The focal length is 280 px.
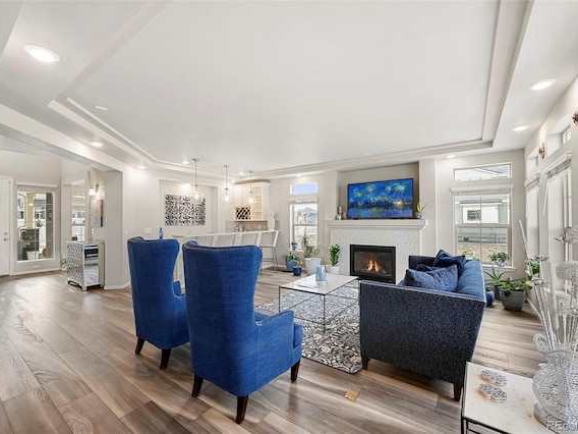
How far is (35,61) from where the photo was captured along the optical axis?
6.88ft

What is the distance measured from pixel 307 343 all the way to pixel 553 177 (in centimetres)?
345

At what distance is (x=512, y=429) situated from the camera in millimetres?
1208

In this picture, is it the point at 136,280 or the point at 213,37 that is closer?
the point at 213,37

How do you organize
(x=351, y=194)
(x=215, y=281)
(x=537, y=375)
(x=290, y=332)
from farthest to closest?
(x=351, y=194) > (x=290, y=332) > (x=215, y=281) > (x=537, y=375)

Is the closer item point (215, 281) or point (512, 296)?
point (215, 281)

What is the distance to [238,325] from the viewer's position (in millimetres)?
1820

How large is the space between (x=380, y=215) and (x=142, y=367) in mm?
5169

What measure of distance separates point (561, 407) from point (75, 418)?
2.80 metres

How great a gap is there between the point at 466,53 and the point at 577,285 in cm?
186

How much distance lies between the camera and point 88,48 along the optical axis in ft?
6.30

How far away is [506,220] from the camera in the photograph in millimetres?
4941

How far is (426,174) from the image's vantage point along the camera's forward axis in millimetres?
5541

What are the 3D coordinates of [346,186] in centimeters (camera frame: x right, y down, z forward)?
(141, -74, 686)

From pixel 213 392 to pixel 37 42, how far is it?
2.81 meters

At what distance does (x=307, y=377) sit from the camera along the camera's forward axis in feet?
8.05

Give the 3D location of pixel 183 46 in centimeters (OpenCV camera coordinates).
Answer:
(-79, -127, 208)

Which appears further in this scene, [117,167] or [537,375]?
[117,167]

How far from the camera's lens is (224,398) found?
215cm

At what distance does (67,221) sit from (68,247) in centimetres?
235

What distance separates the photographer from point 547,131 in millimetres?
3323

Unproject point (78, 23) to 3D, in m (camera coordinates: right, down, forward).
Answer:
(-1.28, -1.18, 1.69)

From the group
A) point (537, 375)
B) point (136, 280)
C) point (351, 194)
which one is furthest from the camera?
point (351, 194)
